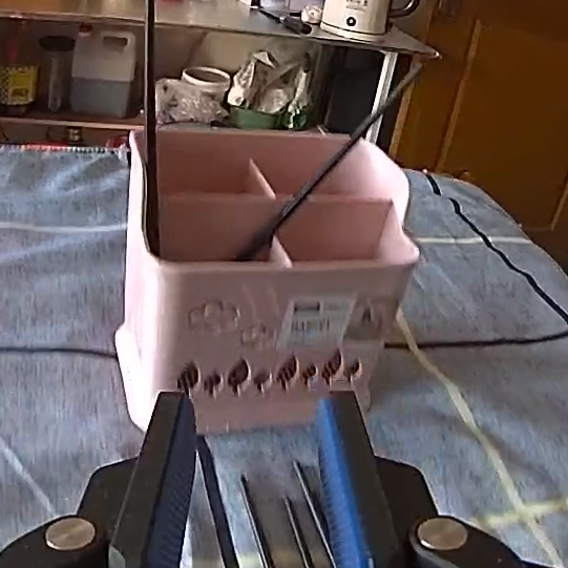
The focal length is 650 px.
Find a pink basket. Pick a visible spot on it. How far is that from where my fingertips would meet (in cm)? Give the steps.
Where the fingertips would meet: pixel (260, 411), depth ≈ 13.1 cm
Pink basket: pixel (272, 335), depth ≈ 33.3 cm
Forward = object depth − fingertip depth = 33.3 − 13.1 = 20.2 cm
Right of the fingertips ≈ 0.6 cm
Down from the fingertips ≈ 1.3 cm
Straight-line distance = √(forward² + right² + down²) = √(20.2² + 0.6² + 1.3²) = 20.3 cm
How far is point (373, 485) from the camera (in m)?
0.090
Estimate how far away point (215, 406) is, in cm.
34.7
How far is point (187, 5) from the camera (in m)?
1.430
